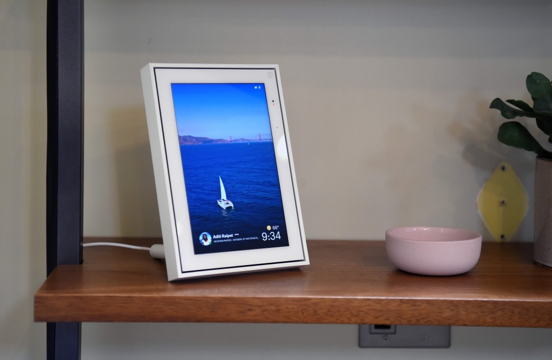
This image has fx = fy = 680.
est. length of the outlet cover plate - 116 mm
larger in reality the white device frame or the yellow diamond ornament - the white device frame
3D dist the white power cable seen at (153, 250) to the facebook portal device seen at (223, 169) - 124 mm
